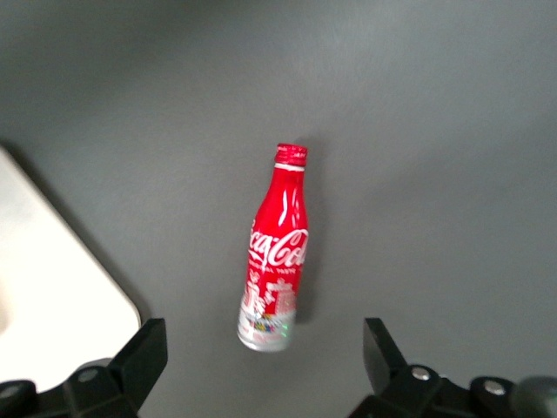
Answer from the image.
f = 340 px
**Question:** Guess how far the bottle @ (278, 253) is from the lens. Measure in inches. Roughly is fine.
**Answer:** Around 11 in

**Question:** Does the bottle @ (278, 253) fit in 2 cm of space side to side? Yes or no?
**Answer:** No

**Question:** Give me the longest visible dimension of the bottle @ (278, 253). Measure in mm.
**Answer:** Around 179 mm

